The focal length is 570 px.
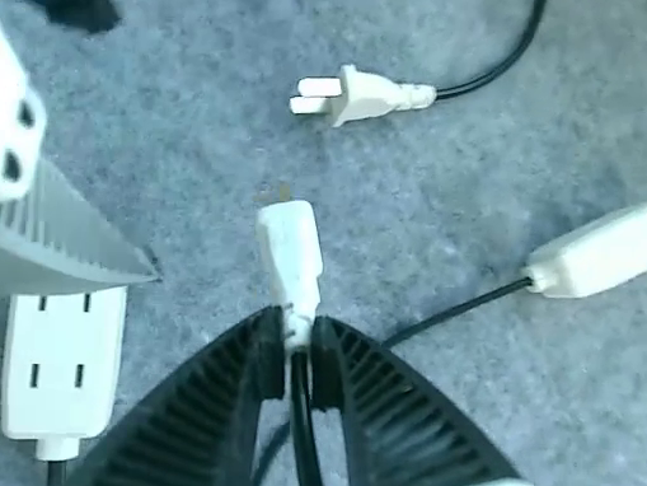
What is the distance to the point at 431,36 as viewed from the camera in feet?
0.737

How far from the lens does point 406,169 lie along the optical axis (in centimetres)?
21.5

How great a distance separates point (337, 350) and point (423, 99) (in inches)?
5.08

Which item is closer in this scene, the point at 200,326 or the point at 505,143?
the point at 200,326

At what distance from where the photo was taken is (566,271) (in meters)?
0.195

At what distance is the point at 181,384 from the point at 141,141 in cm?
11.8

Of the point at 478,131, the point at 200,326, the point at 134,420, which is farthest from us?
the point at 478,131

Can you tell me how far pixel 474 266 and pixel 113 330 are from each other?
0.127m

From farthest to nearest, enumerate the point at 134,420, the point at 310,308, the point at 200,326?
the point at 200,326, the point at 310,308, the point at 134,420

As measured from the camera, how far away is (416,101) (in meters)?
0.211

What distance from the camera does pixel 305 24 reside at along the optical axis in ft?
0.705

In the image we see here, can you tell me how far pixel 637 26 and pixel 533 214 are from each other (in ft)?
0.339

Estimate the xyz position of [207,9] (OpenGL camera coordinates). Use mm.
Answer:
(-42, 85, -208)

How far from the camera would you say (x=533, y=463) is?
0.689ft

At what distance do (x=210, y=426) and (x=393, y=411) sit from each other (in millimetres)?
30

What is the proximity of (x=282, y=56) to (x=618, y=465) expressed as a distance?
198mm

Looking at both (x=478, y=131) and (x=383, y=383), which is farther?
(x=478, y=131)

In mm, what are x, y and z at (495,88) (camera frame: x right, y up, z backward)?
(69, 62, -227)

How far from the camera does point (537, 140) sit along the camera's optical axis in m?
0.228

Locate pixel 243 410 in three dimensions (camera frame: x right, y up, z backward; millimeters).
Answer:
(-14, -29, -100)

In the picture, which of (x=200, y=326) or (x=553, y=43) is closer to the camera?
(x=200, y=326)

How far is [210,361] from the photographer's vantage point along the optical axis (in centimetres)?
10.8

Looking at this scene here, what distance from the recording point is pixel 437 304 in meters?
0.210
